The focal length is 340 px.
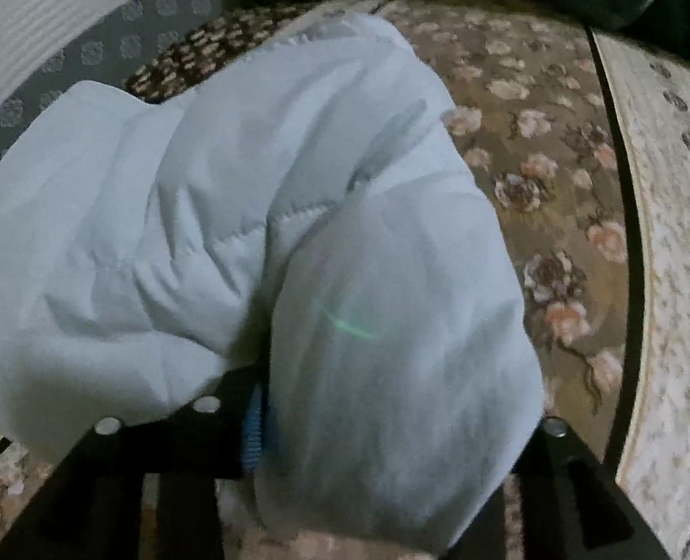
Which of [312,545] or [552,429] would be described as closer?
[552,429]

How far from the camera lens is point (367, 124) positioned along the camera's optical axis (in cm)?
9.0

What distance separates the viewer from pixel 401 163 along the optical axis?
8.7 cm

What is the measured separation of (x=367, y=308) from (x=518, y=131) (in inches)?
10.92

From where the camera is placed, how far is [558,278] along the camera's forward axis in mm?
189

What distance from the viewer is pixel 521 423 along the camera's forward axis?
0.059 metres

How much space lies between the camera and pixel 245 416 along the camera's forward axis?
73mm

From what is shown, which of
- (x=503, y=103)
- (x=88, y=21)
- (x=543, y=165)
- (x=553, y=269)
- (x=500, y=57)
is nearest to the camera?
(x=553, y=269)

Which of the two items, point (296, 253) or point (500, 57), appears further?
point (500, 57)

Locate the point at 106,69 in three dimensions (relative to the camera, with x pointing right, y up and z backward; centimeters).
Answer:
(-63.8, 55.2, -61.3)

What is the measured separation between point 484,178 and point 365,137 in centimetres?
18.6

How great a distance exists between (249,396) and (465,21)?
59.7 cm

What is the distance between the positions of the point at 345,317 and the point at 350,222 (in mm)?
24

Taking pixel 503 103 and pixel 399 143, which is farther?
pixel 503 103

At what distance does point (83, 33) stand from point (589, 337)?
1144mm

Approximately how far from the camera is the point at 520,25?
1.232 feet

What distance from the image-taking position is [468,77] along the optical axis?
0.316 meters

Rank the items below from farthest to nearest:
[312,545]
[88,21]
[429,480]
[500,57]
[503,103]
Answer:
[88,21] > [500,57] > [503,103] > [312,545] > [429,480]

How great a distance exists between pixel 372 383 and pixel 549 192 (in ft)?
0.761

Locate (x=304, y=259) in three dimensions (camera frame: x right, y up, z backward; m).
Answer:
(-0.010, 0.005, -0.087)

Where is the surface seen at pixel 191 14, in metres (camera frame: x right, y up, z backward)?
(-0.465, 0.801, -0.724)

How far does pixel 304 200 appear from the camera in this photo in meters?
0.091

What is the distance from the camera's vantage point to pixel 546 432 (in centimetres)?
6.6
